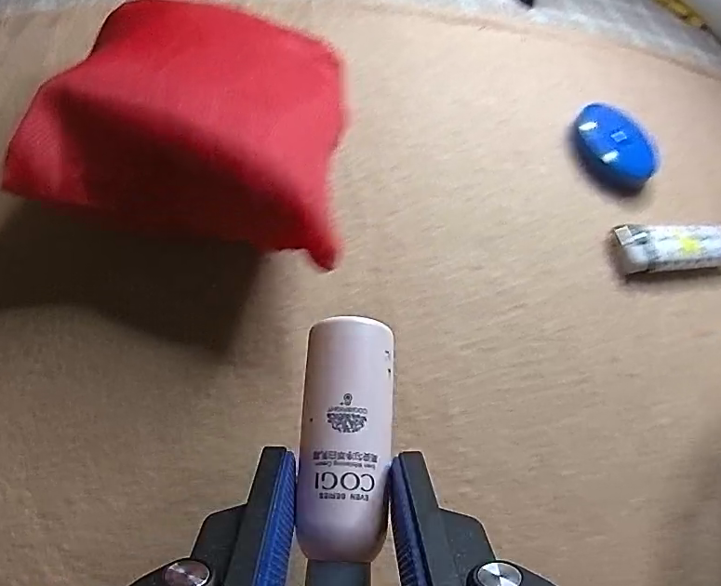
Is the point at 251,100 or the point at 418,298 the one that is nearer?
the point at 251,100

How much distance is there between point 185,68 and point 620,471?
211mm

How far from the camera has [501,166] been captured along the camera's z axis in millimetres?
249

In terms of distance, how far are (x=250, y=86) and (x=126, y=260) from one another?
0.237 feet

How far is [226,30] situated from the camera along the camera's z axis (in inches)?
7.70

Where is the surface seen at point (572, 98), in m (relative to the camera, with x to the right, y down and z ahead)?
(0.119, -0.110, 0.293)

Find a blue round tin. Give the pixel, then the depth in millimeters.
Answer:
(616,145), 262 millimeters

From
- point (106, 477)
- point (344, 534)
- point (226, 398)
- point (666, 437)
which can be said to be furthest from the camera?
point (666, 437)

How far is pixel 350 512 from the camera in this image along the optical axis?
0.104m

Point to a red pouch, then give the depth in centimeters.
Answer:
[180, 139], 15.5 centimeters

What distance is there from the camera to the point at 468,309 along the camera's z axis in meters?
0.209

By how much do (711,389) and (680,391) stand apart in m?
0.022

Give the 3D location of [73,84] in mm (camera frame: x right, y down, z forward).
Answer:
(-87, -64, 150)

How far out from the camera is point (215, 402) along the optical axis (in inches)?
6.70

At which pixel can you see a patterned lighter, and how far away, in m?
(674, 249), 0.242 m

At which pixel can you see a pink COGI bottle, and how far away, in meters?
(346, 425), 0.114 meters

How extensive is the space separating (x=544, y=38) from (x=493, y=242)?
0.572ft

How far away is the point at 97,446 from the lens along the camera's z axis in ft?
0.506

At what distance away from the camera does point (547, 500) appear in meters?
0.181

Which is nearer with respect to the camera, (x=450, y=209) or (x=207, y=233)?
(x=207, y=233)

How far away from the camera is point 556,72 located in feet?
0.986
